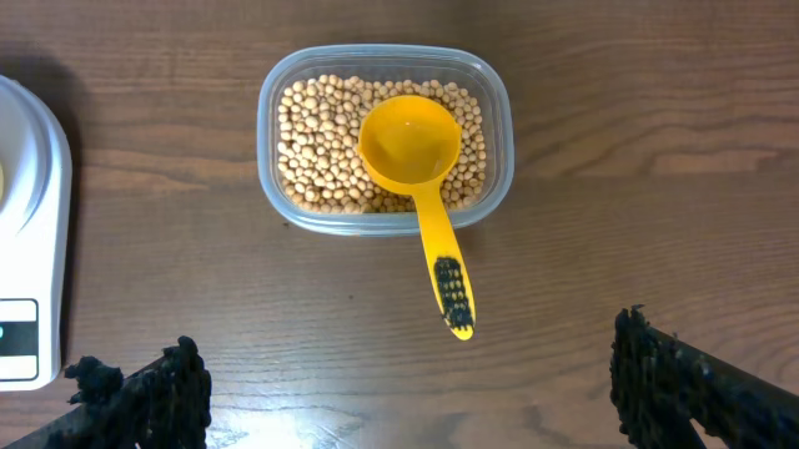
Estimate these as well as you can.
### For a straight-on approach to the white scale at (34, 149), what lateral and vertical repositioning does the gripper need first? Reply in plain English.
The sideways and vertical offset from the gripper's axis to the white scale at (34, 149) is 24.1 cm to the left and 0.5 cm up.

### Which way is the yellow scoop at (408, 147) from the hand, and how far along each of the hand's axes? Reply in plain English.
Seen from the gripper's frame, the fingertips reach the yellow scoop at (408, 147) by moving 0.7 cm to the right, 0.4 cm up and 19.6 cm forward.

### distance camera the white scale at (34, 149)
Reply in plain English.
Along the camera's viewing axis, the white scale at (34, 149) is 26.7 cm out.

